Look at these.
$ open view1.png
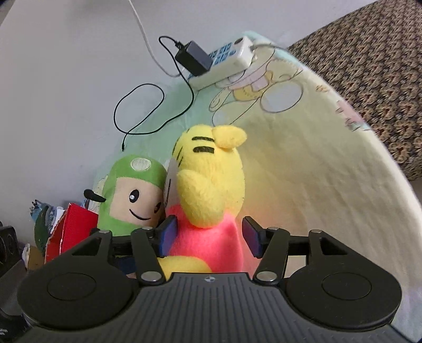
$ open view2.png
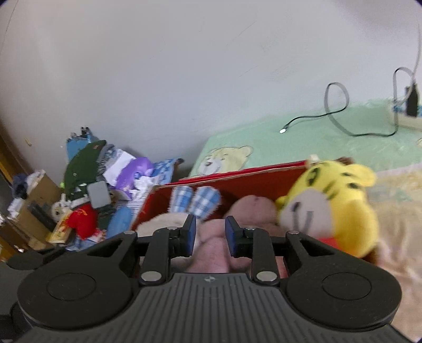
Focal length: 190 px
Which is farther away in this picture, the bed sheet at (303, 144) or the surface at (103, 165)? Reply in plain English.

Ranking the bed sheet at (303, 144) and the surface at (103, 165) by depth, the farther comes out as the surface at (103, 165).

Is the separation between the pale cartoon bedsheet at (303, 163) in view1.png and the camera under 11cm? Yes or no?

no

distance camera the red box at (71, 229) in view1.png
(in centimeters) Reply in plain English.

The depth of the red box at (71, 229) in view1.png is 25.4cm.

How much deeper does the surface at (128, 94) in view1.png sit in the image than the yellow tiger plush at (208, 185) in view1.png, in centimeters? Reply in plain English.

The depth of the surface at (128, 94) in view1.png exceeds that of the yellow tiger plush at (208, 185) in view1.png by 40.9cm.

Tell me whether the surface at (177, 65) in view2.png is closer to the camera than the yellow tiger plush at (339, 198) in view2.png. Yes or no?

no

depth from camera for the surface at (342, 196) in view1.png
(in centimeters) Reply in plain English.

The surface at (342, 196) in view1.png is at a depth of 14.1cm.

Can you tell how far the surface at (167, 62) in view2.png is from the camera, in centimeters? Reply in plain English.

The camera sees the surface at (167, 62) in view2.png at a depth of 52.4cm.

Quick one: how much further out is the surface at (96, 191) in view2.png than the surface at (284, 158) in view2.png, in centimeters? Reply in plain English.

Relative to the camera, the surface at (96, 191) in view2.png is deeper than the surface at (284, 158) in view2.png by 10.1cm.

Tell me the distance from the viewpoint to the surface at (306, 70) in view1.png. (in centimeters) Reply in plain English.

The camera's distance to the surface at (306, 70) in view1.png comes out to 23.4cm.

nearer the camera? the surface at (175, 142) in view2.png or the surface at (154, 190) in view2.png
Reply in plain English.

Of the surface at (154, 190) in view2.png and the surface at (175, 142) in view2.png, the one nearer the lens is the surface at (154, 190) in view2.png.

